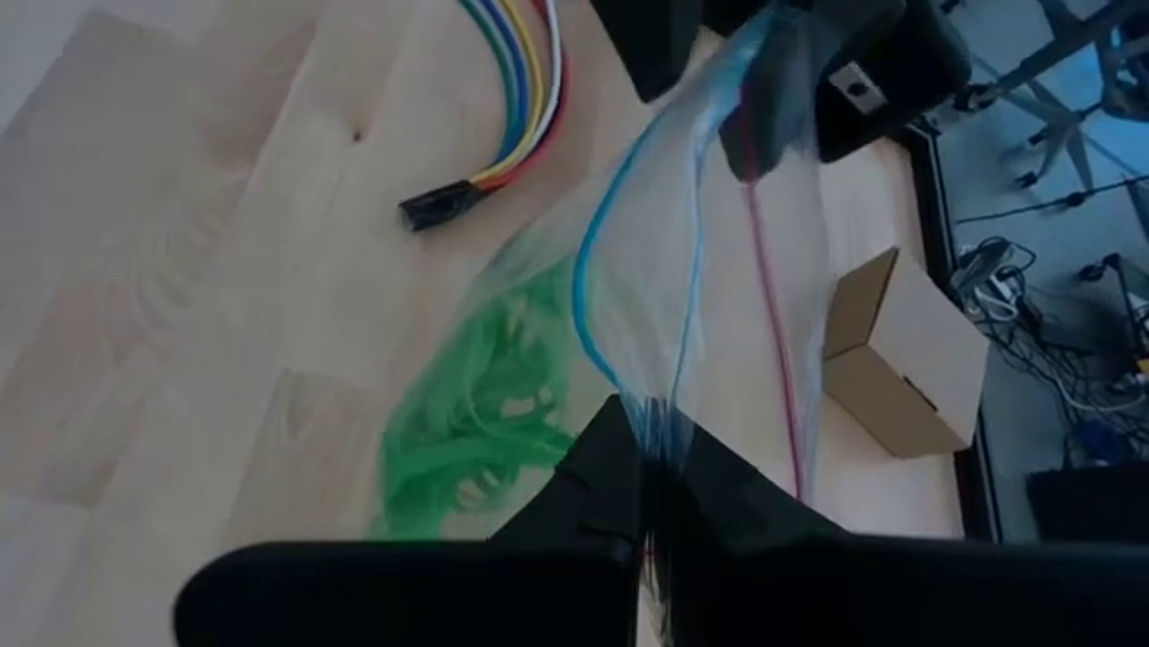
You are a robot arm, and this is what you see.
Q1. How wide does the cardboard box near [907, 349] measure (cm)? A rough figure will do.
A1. 13 centimeters.

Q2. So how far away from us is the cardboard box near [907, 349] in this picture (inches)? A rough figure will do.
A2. 15 inches.

